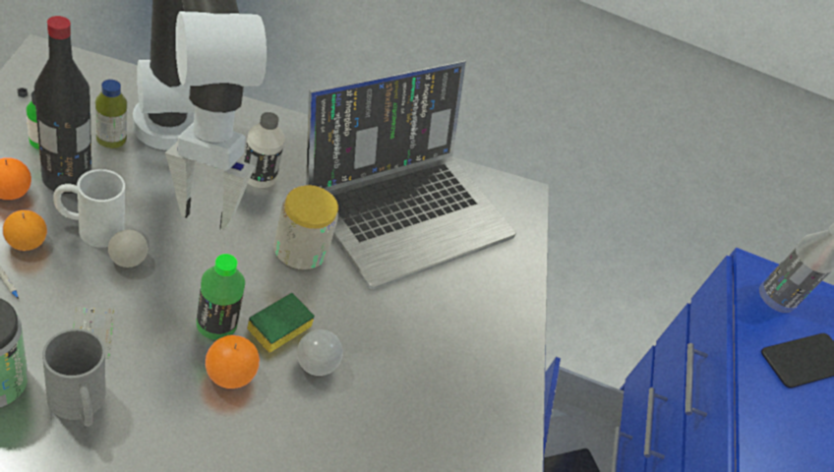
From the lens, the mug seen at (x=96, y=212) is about 1.2 m away.
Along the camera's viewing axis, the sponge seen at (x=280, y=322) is 1.3 m out.
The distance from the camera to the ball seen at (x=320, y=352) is 1.2 m.
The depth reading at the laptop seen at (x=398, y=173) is 1.6 m.
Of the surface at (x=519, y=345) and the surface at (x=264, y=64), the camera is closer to the surface at (x=264, y=64).
